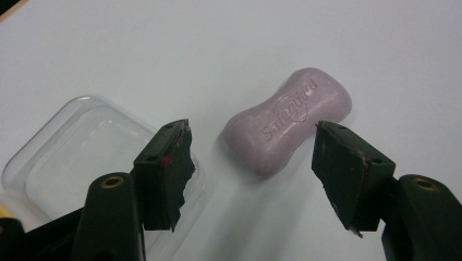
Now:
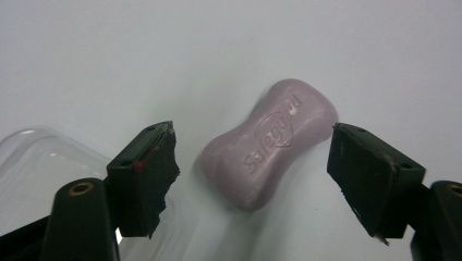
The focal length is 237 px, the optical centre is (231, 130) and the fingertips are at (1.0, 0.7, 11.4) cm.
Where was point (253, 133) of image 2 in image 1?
[272, 108]
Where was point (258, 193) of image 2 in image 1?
[273, 158]
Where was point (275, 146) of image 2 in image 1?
[291, 120]
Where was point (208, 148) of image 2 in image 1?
[232, 119]
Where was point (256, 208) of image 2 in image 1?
[270, 172]
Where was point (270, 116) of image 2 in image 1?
[288, 96]
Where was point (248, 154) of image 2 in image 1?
[266, 125]
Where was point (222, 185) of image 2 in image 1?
[241, 150]
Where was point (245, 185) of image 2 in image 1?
[261, 150]
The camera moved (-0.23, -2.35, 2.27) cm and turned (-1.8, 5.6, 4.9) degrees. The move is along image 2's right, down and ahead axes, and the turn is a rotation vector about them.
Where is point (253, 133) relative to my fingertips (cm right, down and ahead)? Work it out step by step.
Match in image 1: (272, 108)
Lens distortion: small
With the camera's turn undone = (272, 108) rotated by (1.8, -5.6, -4.9) degrees = (246, 98)
Parallax in y = 98 − 133 = -35 px
Pixels from centre = 98 − 130 = -32 px
Depth = (focal length × move down − pixels from centre × move ahead) / parallax = (237 × (-2.35) − (-32) × 2.27) / (-35) = (-556.95 − (-72.64)) / (-35) = -484.31 / (-35) = 13.8 cm
Right of the camera = (x − centre x) × depth / focal length = (253 − 231) × 13.8 / 237 = 1.3 cm
Down from the camera = (y − centre y) × depth / focal length = (133 − 130) × 13.8 / 237 = 0.2 cm
Offset = (right, down, depth) − fingertips = (1.3, 0.2, 13.8) − (1.0, 0.7, 11.4) = (0.3, -0.5, 2.4) cm
Is that point where the fingertips would close? no
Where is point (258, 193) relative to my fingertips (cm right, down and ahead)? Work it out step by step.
Match in image 1: (273, 158)
Lens distortion: small
With the camera's turn undone = (273, 158) rotated by (1.8, -5.6, -4.9) degrees = (251, 148)
Parallax in y = 148 − 193 = -45 px
Pixels from centre = 148 − 130 = 18 px
Depth = (focal length × move down − pixels from centre × move ahead) / parallax = (237 × (-2.35) − 18 × 2.27) / (-45) = (-556.95 − 40.86) / (-45) = -597.81 / (-45) = 13.3 cm
Right of the camera = (x − centre x) × depth / focal length = (258 − 231) × 13.3 / 237 = 1.5 cm
Down from the camera = (y − centre y) × depth / focal length = (193 − 130) × 13.3 / 237 = 3.5 cm
Offset = (right, down, depth) − fingertips = (1.5, 3.5, 13.3) − (1.0, 0.7, 11.4) = (0.5, 2.8, 1.9) cm
Is that point where the fingertips would close? no
